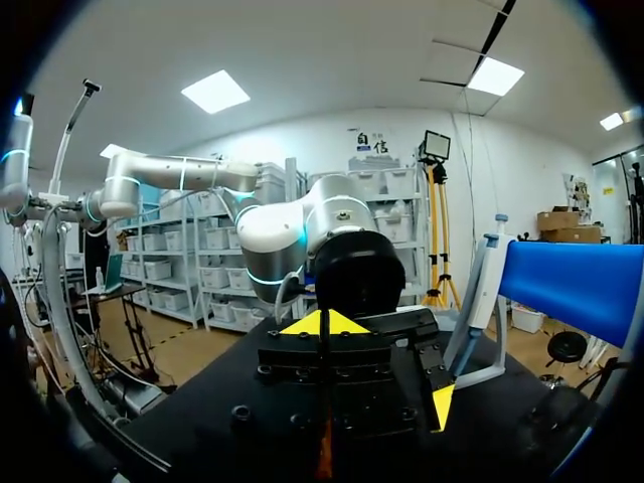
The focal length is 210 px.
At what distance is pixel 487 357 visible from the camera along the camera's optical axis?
1.005ft

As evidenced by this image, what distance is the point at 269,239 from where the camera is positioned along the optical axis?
11.23 inches

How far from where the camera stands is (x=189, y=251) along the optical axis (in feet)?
7.146

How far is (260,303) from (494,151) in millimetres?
3582

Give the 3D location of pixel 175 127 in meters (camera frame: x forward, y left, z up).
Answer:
(2.084, 2.073, 1.484)

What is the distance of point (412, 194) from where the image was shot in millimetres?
1708

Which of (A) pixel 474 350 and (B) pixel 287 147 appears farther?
(B) pixel 287 147

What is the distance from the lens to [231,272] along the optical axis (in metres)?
2.003

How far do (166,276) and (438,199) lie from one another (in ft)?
12.376

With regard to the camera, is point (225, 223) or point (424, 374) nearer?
point (424, 374)

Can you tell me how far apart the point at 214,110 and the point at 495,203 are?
3.660 m

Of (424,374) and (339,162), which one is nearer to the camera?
(424,374)

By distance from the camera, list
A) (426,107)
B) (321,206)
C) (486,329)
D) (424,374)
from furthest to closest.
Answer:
(426,107), (486,329), (321,206), (424,374)

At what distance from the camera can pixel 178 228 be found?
271.1cm

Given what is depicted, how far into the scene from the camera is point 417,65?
143.1 centimetres

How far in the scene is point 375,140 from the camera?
7.556 feet

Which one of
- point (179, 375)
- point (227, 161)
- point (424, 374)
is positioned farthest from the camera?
point (179, 375)

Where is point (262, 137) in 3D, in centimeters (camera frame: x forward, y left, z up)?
(253.4, 86.0, 130.9)

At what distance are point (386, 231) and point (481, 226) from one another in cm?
143.8

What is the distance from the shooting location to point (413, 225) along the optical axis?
7.006 feet

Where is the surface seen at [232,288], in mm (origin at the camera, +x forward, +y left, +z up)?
(2026, 981, -555)

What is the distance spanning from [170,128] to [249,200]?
2.813 meters

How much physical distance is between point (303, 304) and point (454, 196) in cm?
204.8
